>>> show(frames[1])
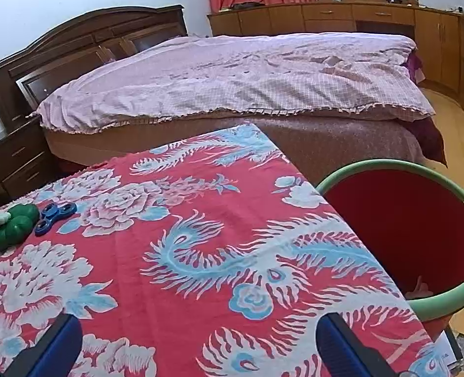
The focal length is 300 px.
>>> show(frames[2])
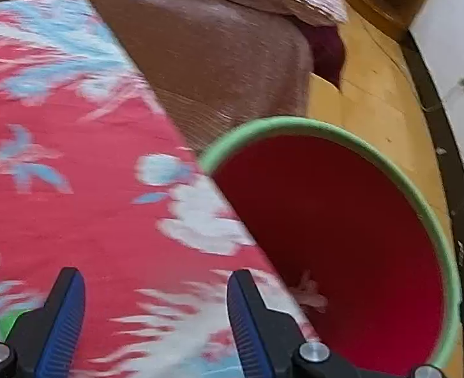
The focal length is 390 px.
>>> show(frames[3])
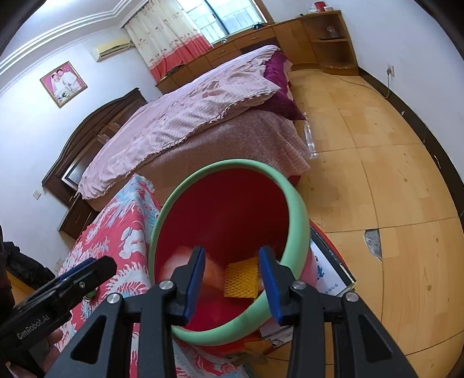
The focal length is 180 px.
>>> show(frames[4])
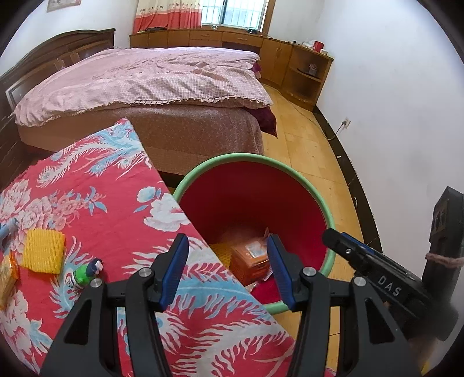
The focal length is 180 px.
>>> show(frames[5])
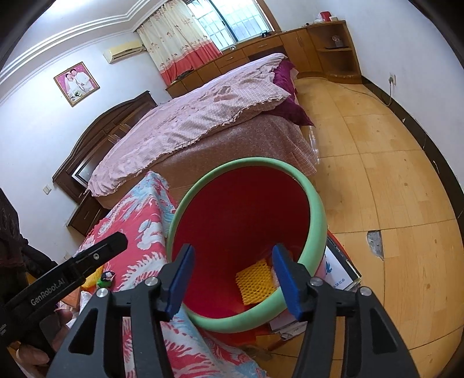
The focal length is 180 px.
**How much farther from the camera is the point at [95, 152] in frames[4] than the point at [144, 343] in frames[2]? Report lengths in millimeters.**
72 millimeters.

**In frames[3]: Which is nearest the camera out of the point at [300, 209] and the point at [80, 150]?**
The point at [300, 209].

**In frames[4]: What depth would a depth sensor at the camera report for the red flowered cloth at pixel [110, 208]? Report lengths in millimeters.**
179 millimeters.

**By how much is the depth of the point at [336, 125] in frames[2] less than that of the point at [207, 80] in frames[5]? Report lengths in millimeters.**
1220 millimeters.

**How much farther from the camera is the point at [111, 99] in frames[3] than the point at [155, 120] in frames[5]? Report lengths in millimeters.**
382 millimeters.

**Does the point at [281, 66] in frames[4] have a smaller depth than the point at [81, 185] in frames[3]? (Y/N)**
N.

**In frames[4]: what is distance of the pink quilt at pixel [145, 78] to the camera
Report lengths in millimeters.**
608 millimeters.

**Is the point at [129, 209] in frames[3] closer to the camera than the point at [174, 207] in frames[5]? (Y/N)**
Y.

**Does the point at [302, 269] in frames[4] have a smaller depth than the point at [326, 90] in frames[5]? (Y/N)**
Y.

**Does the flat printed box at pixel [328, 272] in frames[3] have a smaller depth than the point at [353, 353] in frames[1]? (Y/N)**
N.

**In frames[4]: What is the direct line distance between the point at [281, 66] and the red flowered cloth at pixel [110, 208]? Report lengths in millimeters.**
2733 millimeters.

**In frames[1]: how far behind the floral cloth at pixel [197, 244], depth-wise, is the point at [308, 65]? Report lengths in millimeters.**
813 millimeters.

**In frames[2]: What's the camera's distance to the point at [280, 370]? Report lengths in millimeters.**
77 millimeters.

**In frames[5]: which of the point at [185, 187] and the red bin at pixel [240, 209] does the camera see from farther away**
The point at [185, 187].

